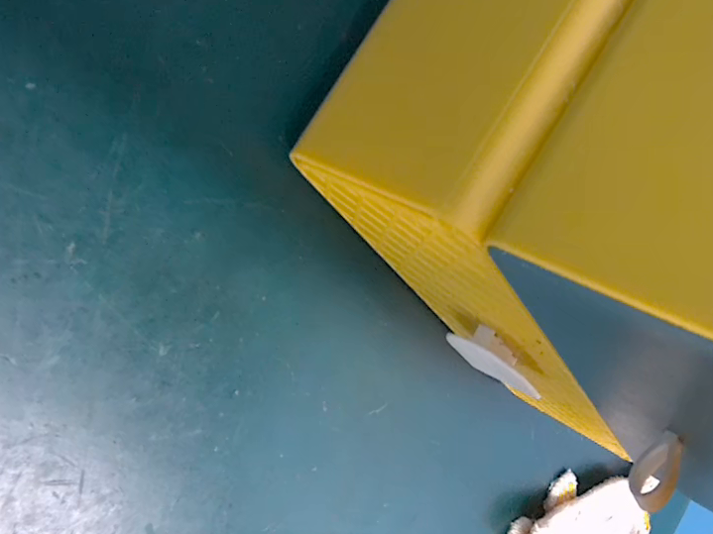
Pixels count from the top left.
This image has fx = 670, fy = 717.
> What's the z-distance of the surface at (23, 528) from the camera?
about 19.2 cm
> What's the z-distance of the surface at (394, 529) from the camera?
about 30.7 cm
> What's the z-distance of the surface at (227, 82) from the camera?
about 19.0 cm
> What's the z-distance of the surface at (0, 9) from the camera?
about 15.7 cm
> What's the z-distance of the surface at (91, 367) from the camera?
about 19.0 cm
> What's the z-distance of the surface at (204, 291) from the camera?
about 20.5 cm
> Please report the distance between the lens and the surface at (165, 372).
about 20.5 cm
